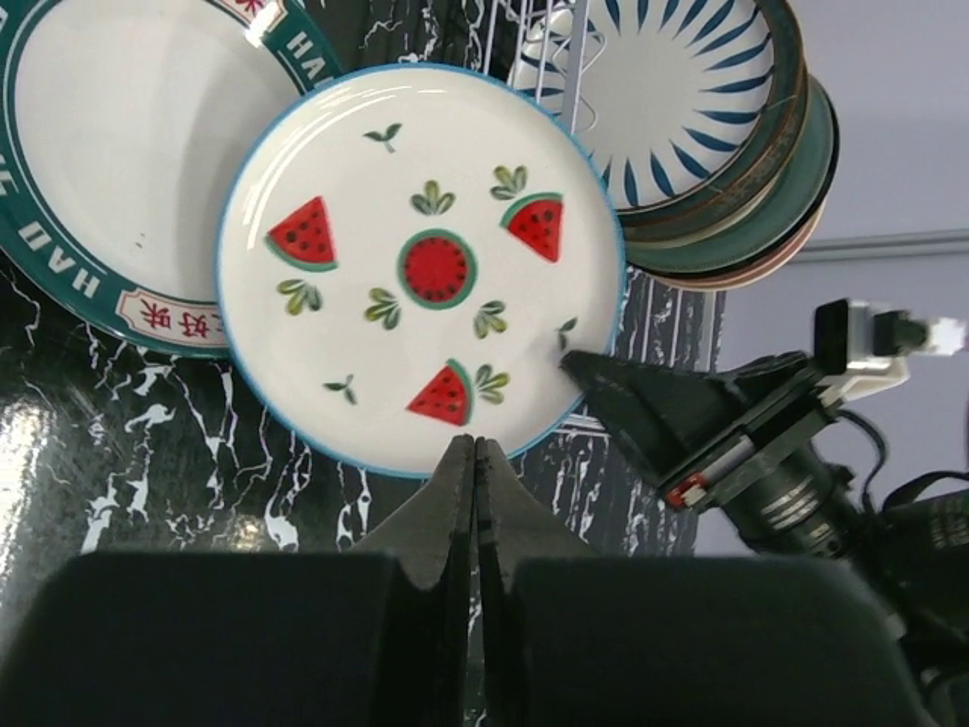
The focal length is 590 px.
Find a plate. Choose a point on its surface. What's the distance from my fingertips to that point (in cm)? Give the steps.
Where the fingertips would meet: at (479, 445), depth ≈ 14.9 cm
Plate: at (421, 238), depth ≈ 29.0 cm
Forward = object depth - fingertip depth = 29.0 - 14.9 = 14.1 cm
Right of the fingertips ≈ -3.0 cm
Down from the fingertips ≈ -8.3 cm
Straight-line distance = √(forward² + right² + down²) = √(14.1² + (-3.0)² + (-8.3)²) = 16.6 cm
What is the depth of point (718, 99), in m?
0.414
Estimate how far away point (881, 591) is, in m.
0.277
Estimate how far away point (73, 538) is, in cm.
26.1
